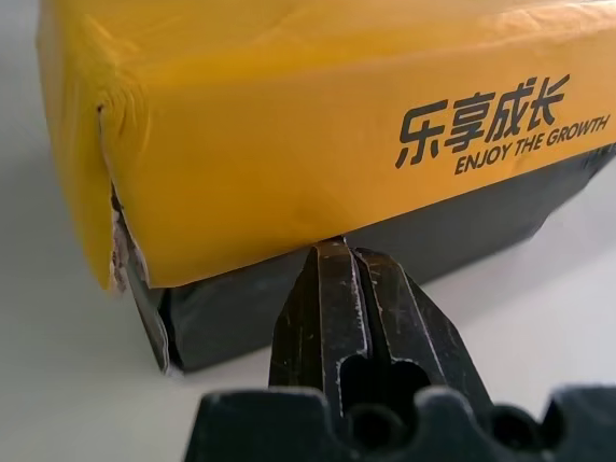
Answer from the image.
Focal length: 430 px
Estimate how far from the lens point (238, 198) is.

3in

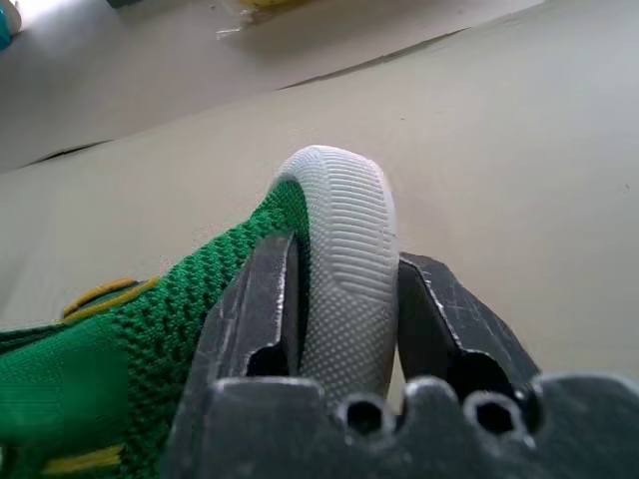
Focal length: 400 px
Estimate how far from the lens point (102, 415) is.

3in

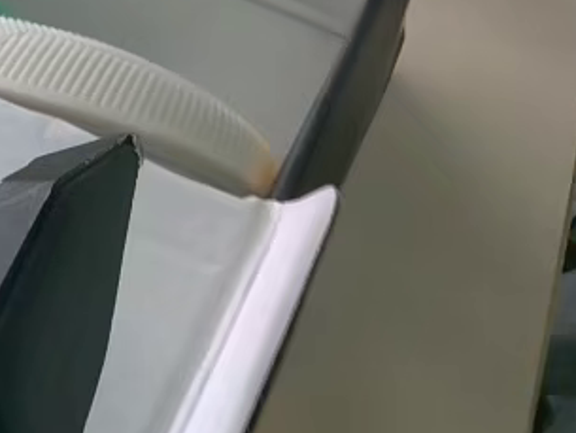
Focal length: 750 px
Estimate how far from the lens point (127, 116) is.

5in

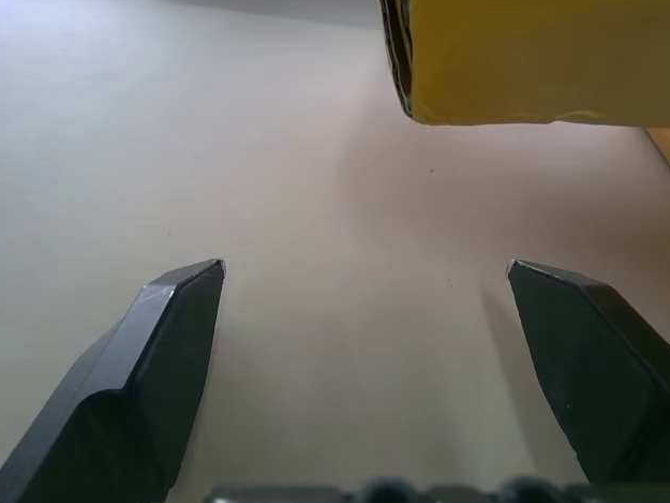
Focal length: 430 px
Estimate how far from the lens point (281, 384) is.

4in

